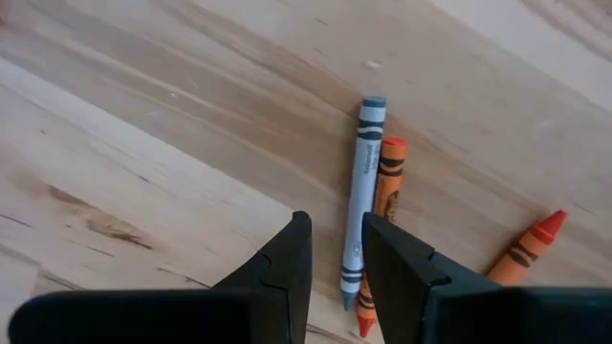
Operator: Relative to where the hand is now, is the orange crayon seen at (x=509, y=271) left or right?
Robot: right
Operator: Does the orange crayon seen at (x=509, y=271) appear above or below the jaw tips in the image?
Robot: below
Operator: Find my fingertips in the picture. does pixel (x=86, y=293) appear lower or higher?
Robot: lower
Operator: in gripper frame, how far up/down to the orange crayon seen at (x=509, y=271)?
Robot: 2.6 cm down
